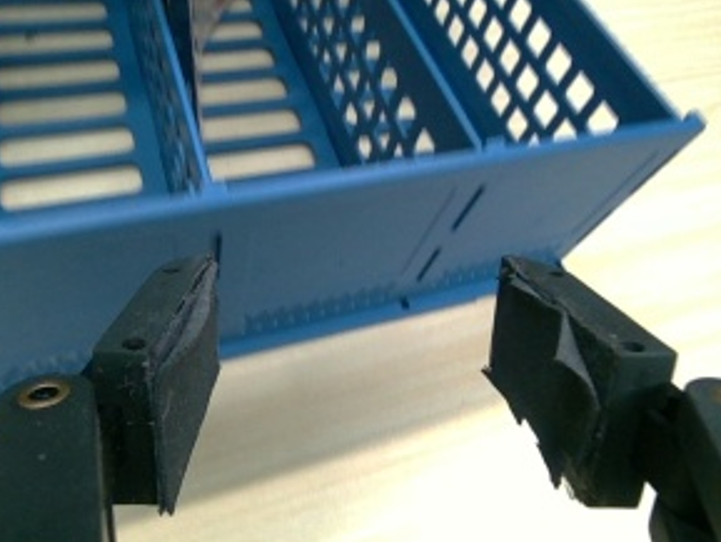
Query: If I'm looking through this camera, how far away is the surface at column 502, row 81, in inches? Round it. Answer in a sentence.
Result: From the viewpoint of this photo, the surface at column 502, row 81 is 11 in away.
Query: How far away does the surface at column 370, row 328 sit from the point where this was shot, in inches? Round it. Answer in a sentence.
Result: The distance from the camera to the surface at column 370, row 328 is 9 in.
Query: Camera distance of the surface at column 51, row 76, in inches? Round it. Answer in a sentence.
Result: The camera sees the surface at column 51, row 76 at a depth of 10 in.
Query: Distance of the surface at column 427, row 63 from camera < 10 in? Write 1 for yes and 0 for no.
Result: 1
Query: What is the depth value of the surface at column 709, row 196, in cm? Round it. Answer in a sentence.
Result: Seen from the camera, the surface at column 709, row 196 lies at a depth of 33 cm.
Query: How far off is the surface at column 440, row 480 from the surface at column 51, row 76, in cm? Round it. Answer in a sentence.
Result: The straight-line distance between the surface at column 51, row 76 and the surface at column 440, row 480 is 26 cm.
